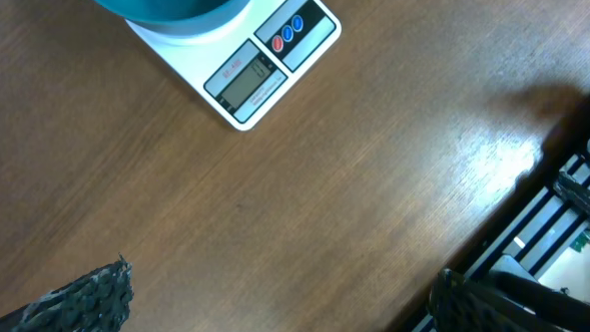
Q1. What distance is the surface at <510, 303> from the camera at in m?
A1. About 0.073 m.

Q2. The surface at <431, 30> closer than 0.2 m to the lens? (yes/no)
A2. No.

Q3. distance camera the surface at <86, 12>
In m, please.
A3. About 0.341 m.

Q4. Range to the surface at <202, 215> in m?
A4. About 0.338 m.

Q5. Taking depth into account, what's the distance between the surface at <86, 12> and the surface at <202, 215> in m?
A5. About 0.250 m.

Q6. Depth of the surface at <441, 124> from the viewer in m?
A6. About 0.354 m.

